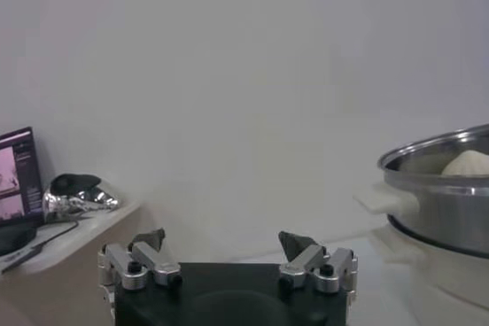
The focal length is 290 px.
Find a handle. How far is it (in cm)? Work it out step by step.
Location: (382, 198)
Endpoints: (353, 195), (417, 202)
Size in the image = √((417 - 353)² + (202 - 195)²) = 64 px
Real size ≈ 7.2 cm
Distance = focal length · real size / size in the image = 290 · 7.2 / 64 = 32.6 cm
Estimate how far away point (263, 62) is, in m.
0.663
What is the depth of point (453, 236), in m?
0.267
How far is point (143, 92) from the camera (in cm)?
72.3
